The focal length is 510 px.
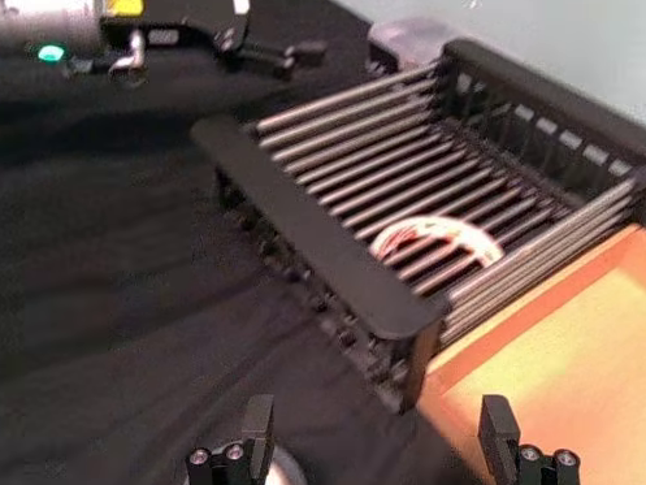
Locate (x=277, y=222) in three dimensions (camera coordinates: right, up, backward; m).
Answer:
(-0.024, 0.010, -0.279)

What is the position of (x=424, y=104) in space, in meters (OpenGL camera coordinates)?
(0.093, 0.125, -0.464)

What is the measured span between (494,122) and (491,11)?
159mm

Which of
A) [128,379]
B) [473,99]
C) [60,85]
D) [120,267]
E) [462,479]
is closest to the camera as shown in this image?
[462,479]

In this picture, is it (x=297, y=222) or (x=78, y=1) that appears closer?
(x=297, y=222)

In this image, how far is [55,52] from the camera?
1.207ft

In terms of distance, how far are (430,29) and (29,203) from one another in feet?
1.384

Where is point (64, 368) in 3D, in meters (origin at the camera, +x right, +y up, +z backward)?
(-0.155, -0.076, -0.316)

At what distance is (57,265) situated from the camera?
37.9 centimetres

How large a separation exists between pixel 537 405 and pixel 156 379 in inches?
8.80

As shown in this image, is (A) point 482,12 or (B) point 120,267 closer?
(B) point 120,267

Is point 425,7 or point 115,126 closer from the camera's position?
point 115,126

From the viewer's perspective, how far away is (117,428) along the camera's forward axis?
0.287 metres

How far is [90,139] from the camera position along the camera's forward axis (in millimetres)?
499

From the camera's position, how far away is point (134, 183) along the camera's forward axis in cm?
44.6

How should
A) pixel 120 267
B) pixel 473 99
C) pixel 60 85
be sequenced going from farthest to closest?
pixel 60 85 → pixel 473 99 → pixel 120 267

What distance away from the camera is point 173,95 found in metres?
0.557

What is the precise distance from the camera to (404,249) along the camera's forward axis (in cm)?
36.9

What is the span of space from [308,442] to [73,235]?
0.249 m

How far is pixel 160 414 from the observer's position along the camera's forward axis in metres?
0.292

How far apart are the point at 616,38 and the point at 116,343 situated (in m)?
0.455

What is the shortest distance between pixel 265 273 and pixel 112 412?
0.428 ft

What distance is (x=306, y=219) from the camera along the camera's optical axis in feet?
0.919
